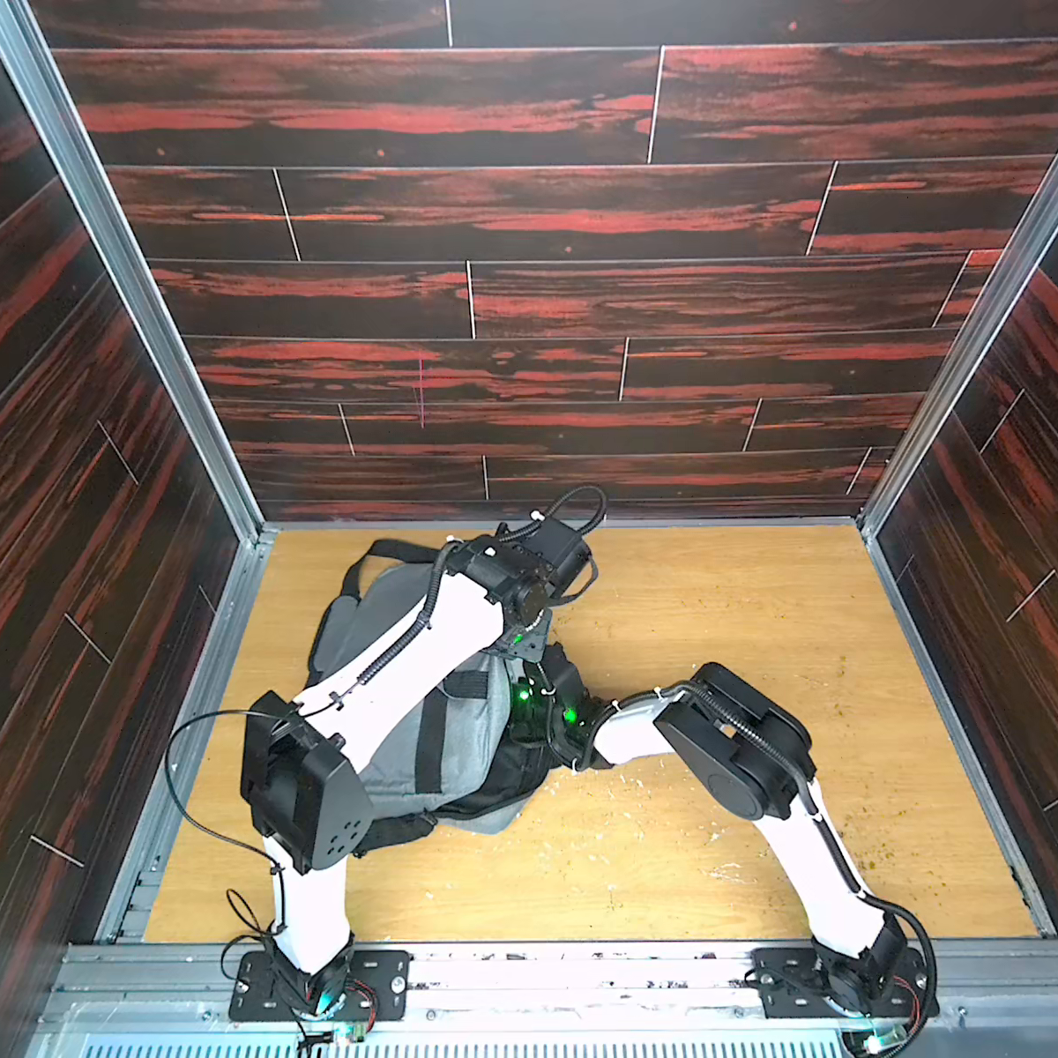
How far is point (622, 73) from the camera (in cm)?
70.2
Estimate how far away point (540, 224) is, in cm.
83.3
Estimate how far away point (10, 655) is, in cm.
69.3
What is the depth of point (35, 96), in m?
0.71
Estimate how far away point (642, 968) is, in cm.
77.5
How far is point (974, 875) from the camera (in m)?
0.84
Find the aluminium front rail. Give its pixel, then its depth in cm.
(586, 1001), 73.9 cm
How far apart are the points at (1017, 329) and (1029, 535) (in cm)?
29.1
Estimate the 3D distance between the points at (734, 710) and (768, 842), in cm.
14.5
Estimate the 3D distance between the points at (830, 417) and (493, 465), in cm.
57.2
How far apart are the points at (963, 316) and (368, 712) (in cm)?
100.6
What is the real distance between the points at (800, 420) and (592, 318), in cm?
40.7
